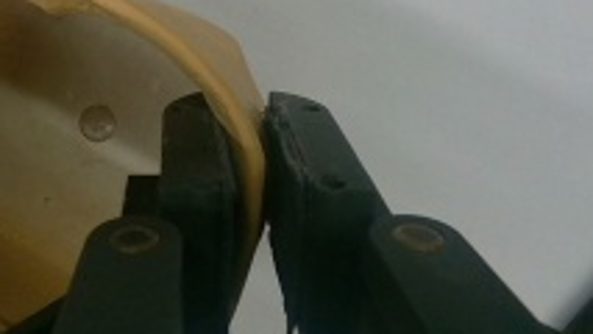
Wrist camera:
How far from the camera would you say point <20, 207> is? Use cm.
About 14.4 centimetres.
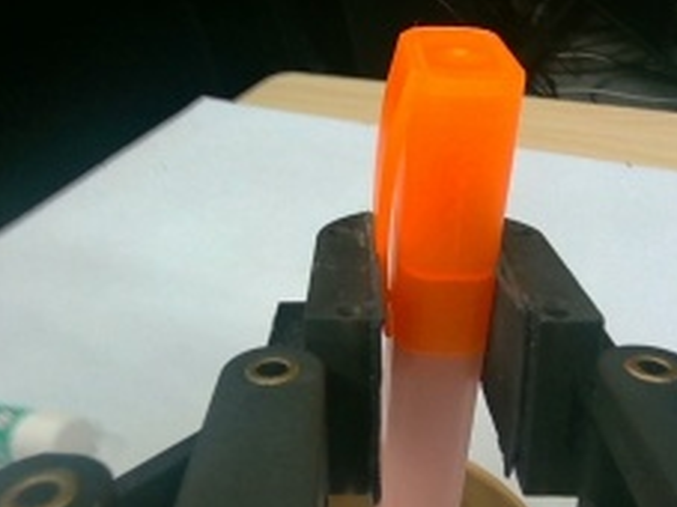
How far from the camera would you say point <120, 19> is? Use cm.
About 135.0 centimetres.
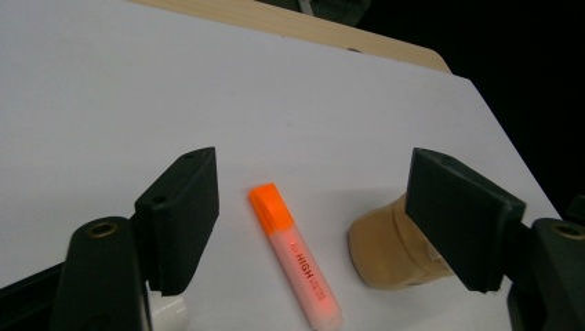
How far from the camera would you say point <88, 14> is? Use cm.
About 27.8 centimetres.
